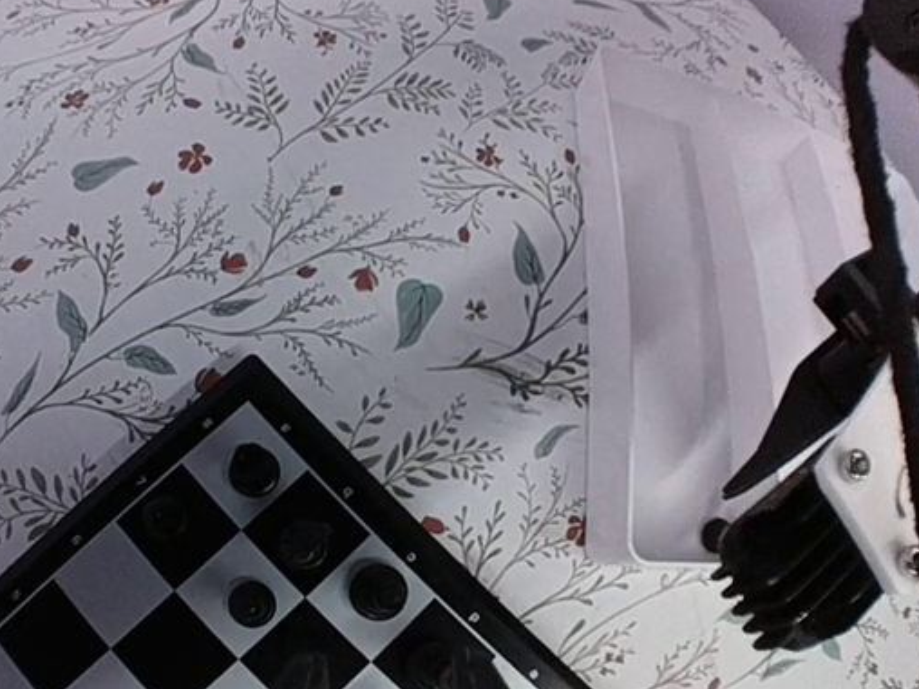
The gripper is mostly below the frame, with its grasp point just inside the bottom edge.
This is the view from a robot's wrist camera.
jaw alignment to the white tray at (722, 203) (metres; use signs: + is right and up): 0.190, 0.038
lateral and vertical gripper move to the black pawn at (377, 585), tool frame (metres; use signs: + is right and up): -0.005, -0.065
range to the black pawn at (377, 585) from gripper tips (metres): 0.107
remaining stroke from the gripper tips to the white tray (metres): 0.259
